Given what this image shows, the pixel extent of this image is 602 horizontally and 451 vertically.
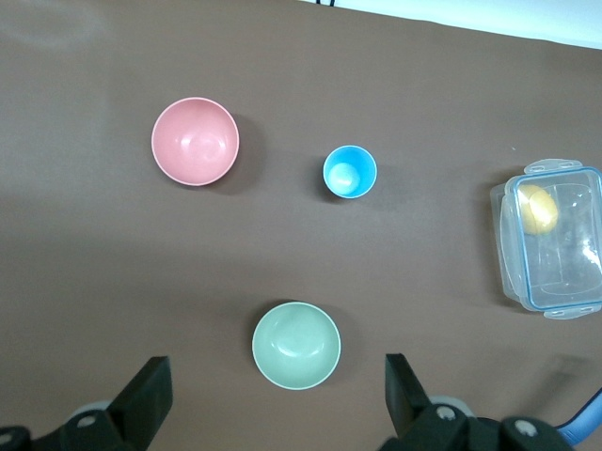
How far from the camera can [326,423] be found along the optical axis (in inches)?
23.78

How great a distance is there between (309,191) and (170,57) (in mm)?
323

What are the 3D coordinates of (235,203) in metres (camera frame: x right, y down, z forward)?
(-0.112, -0.039, 0.604)

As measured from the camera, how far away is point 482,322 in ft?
1.956

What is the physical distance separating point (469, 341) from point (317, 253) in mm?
291

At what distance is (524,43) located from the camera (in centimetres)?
59.2

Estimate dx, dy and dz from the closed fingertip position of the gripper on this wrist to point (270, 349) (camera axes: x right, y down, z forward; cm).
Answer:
(-4.2, 13.9, 42.3)

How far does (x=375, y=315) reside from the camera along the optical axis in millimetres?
601

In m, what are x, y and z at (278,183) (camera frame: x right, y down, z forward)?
(-0.040, -0.072, 0.602)

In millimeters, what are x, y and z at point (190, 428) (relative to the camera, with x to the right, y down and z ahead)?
(-190, 341, 608)

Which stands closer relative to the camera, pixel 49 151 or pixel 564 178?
pixel 564 178

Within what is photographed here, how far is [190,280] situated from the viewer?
0.607 m

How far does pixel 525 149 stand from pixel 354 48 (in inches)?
12.87

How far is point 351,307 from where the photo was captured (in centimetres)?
60.2

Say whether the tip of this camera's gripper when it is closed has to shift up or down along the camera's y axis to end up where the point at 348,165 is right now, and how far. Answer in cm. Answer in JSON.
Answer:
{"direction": "up", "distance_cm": 15.9}

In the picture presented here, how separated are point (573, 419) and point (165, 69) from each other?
2.801 ft

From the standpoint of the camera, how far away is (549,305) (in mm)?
565

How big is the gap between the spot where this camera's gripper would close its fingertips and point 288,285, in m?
0.442

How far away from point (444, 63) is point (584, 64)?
22.7 centimetres

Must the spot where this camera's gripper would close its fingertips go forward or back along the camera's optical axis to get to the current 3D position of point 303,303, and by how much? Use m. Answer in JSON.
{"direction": "forward", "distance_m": 0.412}

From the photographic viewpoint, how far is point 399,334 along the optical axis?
1.969 ft

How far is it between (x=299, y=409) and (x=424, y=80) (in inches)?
22.99

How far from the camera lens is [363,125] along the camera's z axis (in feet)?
1.961
